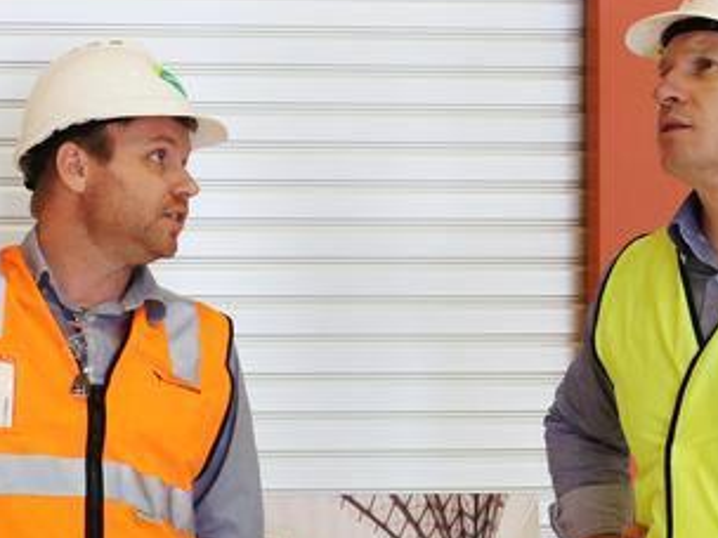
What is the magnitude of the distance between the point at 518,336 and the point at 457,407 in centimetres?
22

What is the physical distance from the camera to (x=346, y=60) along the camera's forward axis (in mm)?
3817

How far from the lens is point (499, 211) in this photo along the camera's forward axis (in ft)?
12.6

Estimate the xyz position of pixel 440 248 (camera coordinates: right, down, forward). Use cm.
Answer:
(19, -5, 381)

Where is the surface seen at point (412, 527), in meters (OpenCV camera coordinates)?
(0.12, 0.58, 3.72)

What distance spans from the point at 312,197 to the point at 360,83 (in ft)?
0.93

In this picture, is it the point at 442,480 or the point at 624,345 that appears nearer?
the point at 624,345

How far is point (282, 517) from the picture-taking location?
3.70m

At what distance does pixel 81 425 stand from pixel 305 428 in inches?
54.5

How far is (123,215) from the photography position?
2553mm

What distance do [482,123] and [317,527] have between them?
1.00 m

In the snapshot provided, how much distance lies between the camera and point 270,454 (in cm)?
377

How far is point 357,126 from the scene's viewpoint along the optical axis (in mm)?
3810

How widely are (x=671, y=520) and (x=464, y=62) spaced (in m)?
1.76

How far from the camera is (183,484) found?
256cm

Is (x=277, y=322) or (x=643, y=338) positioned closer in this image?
(x=643, y=338)

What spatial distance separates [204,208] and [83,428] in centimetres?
141

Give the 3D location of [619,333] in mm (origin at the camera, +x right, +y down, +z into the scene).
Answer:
(393, 98, 2506)

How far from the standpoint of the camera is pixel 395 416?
149 inches

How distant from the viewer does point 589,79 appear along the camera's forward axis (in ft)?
12.6

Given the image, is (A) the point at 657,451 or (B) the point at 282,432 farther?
(B) the point at 282,432
